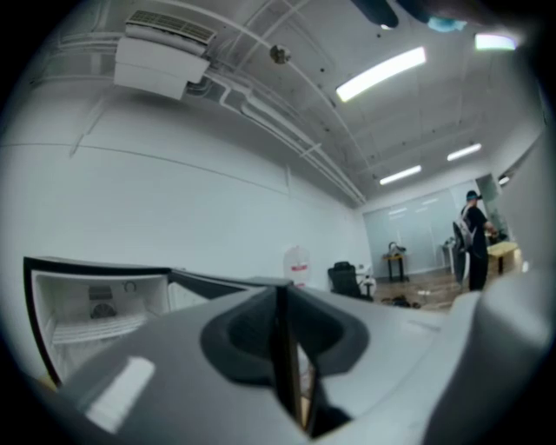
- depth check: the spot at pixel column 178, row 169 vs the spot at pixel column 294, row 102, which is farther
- Between the spot at pixel column 178, row 169 and the spot at pixel column 294, row 102, the one lying at greater depth is the spot at pixel column 294, row 102.
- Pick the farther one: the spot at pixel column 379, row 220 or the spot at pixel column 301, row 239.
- Of the spot at pixel column 379, row 220 and the spot at pixel column 301, row 239, the camera is farther from the spot at pixel column 379, row 220.
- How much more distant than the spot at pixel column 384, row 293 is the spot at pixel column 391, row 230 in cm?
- The depth of the spot at pixel column 391, row 230 minus the depth of the spot at pixel column 384, row 293 comes out to 143 centimeters.
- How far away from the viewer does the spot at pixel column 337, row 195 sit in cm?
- Along the camera's viewing axis, the spot at pixel column 337, row 195 is 361 centimeters out.
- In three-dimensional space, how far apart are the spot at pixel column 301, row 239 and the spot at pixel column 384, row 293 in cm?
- The distance of the spot at pixel column 301, row 239 from the spot at pixel column 384, row 293 is about 250 centimeters.
